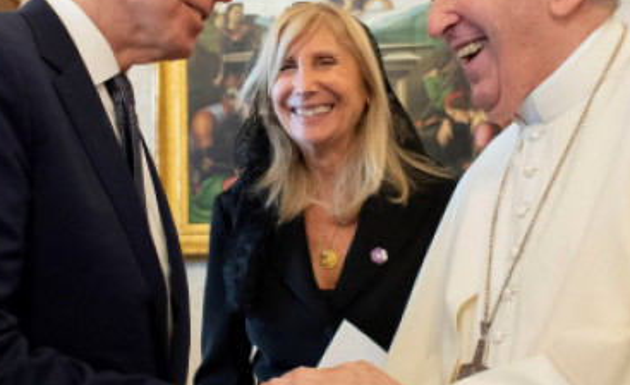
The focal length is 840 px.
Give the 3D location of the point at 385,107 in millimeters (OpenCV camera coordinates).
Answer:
(202, -243, 2394)

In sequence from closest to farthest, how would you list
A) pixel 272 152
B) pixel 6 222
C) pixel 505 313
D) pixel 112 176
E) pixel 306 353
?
1. pixel 6 222
2. pixel 112 176
3. pixel 505 313
4. pixel 306 353
5. pixel 272 152

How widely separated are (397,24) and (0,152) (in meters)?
3.35

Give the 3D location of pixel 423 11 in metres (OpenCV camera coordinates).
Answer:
(0.55, -0.93, 4.27)

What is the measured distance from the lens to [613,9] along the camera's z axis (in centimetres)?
170

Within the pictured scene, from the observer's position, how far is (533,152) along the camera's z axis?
1698 mm

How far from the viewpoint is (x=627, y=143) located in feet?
4.41

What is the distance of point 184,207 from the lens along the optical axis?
4.28 m

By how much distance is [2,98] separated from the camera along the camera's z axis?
3.87 feet

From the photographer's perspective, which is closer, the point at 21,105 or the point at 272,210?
the point at 21,105

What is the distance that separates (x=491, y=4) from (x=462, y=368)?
0.71 meters

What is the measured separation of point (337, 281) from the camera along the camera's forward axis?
212cm

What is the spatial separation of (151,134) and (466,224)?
2.93 metres

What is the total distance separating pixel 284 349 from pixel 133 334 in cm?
88

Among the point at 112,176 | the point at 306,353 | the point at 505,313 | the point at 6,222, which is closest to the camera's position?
the point at 6,222

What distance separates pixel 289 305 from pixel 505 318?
2.38ft

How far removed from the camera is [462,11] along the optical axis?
1.69 m

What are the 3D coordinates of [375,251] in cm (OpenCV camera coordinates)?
(15, 15, 212)

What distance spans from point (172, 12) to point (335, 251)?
32.8 inches

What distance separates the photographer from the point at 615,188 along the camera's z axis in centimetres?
129

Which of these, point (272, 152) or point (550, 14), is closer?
point (550, 14)

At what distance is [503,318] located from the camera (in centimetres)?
155

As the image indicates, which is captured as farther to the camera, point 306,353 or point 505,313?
point 306,353
